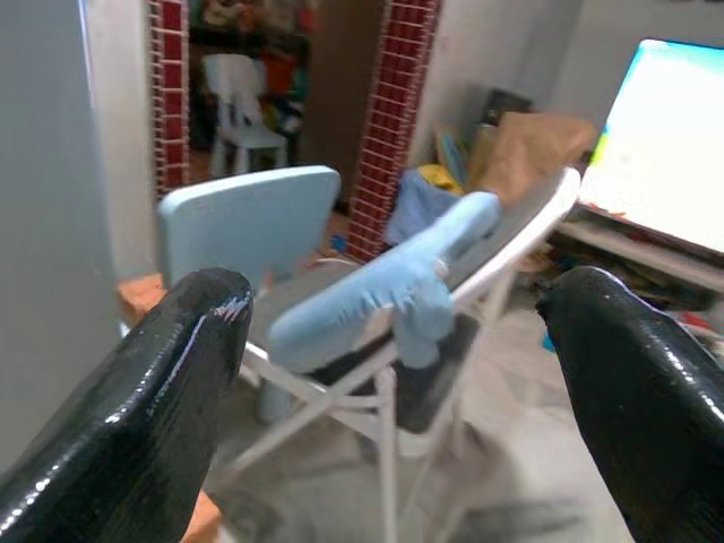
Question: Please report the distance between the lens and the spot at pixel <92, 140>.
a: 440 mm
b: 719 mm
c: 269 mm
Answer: a

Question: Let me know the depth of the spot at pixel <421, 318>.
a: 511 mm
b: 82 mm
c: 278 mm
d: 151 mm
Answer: a

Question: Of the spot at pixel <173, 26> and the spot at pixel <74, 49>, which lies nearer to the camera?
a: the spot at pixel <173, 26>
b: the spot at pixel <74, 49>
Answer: b

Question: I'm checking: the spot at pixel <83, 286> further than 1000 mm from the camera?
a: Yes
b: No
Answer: b

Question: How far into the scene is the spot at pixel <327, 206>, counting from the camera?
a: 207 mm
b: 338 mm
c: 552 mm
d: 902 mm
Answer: d

